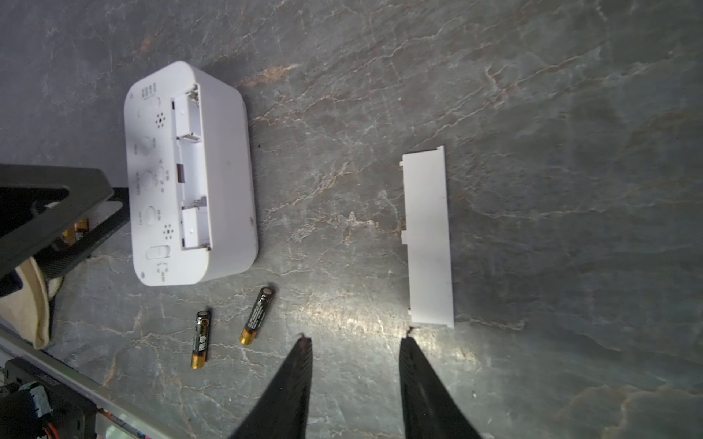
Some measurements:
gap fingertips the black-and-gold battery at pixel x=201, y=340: 17.6 centimeters.
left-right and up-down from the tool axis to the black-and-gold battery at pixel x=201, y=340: Left: 12.8 centimeters / down: 9.3 centimeters.
